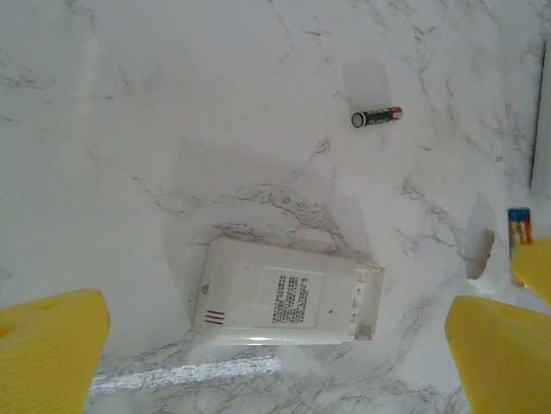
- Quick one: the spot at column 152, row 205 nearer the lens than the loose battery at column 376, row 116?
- Yes.
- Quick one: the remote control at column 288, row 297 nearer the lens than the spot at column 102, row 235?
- No.
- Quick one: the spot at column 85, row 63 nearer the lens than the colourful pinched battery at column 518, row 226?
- Yes.
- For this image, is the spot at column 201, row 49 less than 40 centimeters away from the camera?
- Yes.
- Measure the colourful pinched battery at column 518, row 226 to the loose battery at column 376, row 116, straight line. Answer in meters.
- It comes to 0.107 meters.
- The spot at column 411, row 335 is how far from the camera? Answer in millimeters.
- 267 millimeters.
